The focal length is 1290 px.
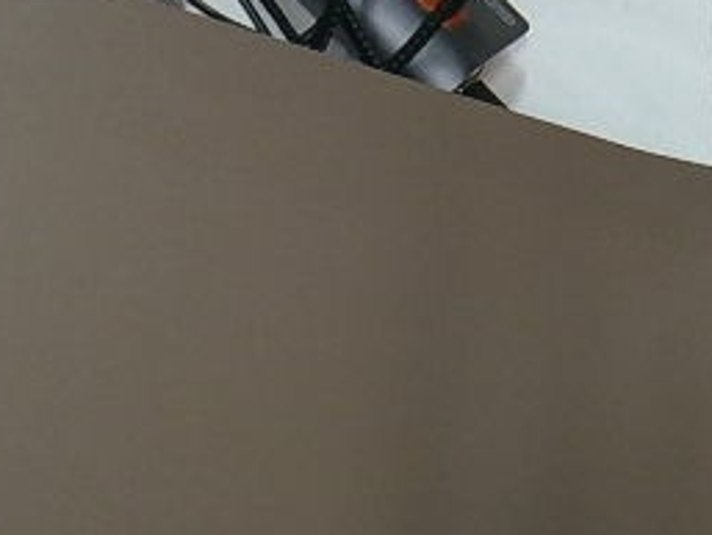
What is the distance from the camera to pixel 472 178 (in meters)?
0.406

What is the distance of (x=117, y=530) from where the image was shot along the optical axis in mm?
322

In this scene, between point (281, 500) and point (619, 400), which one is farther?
point (619, 400)

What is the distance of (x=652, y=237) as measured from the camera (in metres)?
0.419

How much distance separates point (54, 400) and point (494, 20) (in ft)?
0.841

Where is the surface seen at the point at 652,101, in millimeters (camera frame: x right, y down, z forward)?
(126, -71, 556)

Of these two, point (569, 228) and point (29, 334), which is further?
point (569, 228)

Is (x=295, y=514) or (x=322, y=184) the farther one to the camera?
(x=322, y=184)

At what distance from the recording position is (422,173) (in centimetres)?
40.1

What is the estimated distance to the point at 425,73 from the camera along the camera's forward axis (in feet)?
1.575

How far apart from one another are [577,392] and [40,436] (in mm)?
158

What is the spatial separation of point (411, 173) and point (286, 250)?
0.169 ft

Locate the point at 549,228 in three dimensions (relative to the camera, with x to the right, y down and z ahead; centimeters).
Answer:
(6.1, -1.2, 40.7)

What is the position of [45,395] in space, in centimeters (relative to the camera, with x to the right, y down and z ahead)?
(-8.0, 3.3, 33.1)

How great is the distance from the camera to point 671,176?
43.1cm

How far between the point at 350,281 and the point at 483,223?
0.166ft

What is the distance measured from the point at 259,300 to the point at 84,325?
0.050 meters

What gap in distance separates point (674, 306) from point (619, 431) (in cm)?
5.0

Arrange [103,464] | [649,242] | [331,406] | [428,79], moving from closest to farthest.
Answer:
[103,464]
[331,406]
[649,242]
[428,79]

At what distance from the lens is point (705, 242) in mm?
425

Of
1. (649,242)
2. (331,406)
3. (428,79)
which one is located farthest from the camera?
(428,79)

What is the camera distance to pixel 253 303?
363 mm

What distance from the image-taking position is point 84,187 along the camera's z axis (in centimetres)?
36.1
